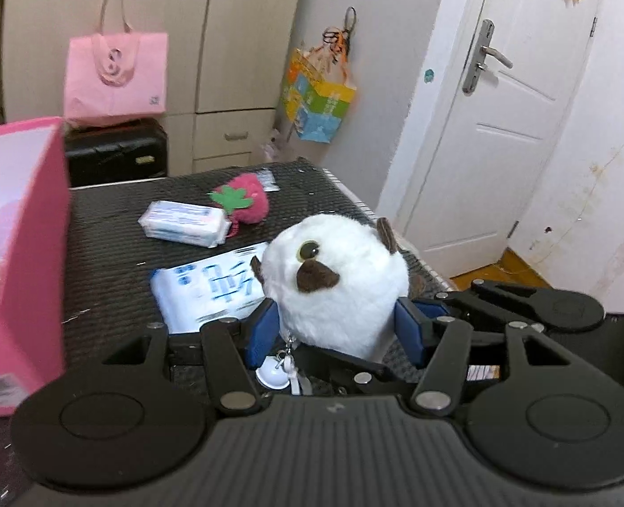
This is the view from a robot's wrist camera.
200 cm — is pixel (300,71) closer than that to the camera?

Yes.

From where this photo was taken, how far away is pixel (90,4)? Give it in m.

0.582 m.

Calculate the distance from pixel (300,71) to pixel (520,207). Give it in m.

1.131 m.

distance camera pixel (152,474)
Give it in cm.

4.0 cm.

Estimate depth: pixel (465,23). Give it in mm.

601 mm.

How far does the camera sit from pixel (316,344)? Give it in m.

0.146 m.

